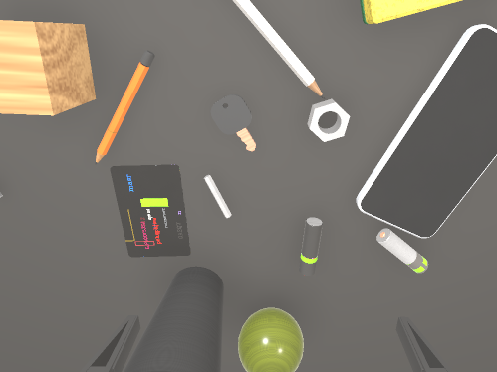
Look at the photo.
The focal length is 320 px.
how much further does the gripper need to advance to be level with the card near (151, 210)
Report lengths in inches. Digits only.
5.7
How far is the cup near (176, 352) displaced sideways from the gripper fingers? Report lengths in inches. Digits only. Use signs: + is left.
2.3
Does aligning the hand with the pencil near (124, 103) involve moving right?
No
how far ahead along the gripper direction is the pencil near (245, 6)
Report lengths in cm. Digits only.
14.1
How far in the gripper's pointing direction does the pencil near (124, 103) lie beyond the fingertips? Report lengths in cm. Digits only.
14.0
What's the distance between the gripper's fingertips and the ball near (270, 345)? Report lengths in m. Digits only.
0.169
